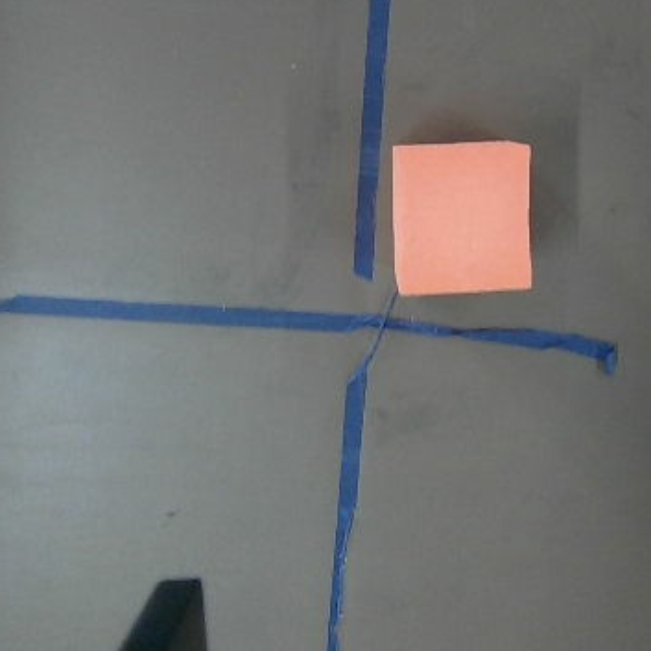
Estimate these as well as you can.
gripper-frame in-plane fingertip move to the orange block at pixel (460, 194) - 0.5 inches to the right, 2.9 inches up
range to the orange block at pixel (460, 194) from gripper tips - 9.3 inches
